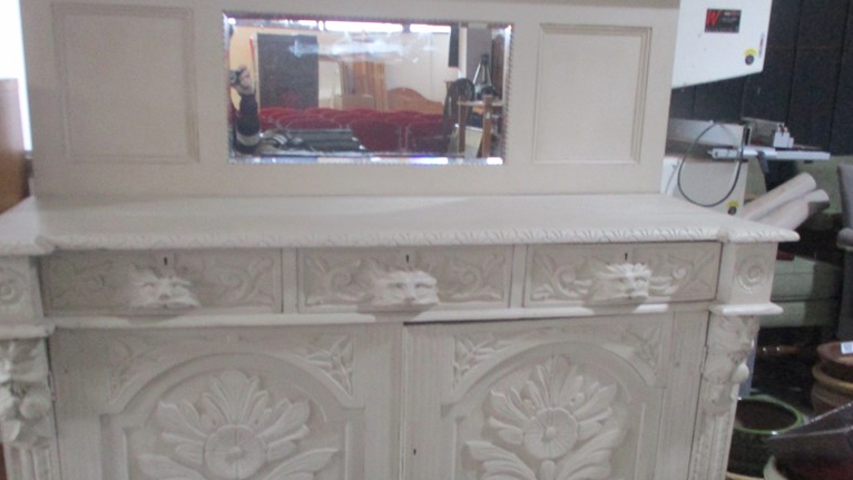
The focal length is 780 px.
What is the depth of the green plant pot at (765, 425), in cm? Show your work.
Opposite edges: (771, 396), (758, 478)
Real size ~ 21.3 cm
Apparent size = sqrt((771 - 758)**2 + (478 - 396)**2) = 83 px
Depth = focal length * real size / apparent size = 780 * 21.3 / 83 = 200.2 cm
